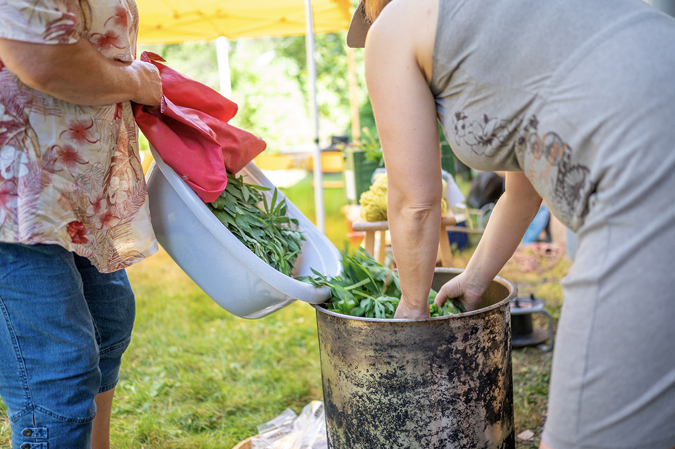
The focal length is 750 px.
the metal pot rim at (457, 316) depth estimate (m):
1.43
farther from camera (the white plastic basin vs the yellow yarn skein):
yellow yarn skein
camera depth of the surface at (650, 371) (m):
1.10
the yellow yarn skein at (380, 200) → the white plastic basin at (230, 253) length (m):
0.88
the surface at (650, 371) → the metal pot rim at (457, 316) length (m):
0.41
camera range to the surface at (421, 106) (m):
1.23
